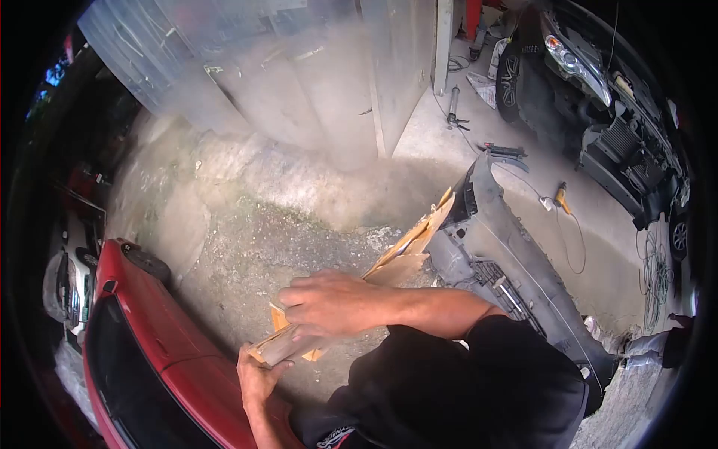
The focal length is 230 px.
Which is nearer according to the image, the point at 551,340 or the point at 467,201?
the point at 467,201

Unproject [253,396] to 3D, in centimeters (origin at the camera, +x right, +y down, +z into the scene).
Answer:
(-20.3, 32.1, 33.3)

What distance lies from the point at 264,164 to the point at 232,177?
0.441 meters

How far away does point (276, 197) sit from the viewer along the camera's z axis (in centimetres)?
187.8

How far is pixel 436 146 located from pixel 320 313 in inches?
66.11

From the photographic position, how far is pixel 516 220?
108.5 centimetres

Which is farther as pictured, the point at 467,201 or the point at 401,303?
the point at 467,201

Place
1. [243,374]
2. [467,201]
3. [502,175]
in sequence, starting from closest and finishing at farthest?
[243,374] < [467,201] < [502,175]

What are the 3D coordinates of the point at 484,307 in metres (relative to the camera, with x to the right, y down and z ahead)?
(0.208, 0.119, 0.316)

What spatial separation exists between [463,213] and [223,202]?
220.9 centimetres

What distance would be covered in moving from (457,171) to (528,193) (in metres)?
0.590

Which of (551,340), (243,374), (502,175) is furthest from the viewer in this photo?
(502,175)

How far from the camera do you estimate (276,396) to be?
128.1 cm

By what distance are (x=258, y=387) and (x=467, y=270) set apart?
1.351 m

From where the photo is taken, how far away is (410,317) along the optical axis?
0.954 feet

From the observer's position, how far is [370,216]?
5.315 feet

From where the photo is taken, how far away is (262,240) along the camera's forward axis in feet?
6.001

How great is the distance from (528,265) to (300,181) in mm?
1805

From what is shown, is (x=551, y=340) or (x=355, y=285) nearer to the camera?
(x=355, y=285)

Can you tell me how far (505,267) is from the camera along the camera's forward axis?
1.261 meters

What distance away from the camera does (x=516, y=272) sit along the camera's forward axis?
49.62 inches

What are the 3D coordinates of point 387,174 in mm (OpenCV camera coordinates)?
(236, -438, 1648)

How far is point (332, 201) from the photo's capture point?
171.5cm
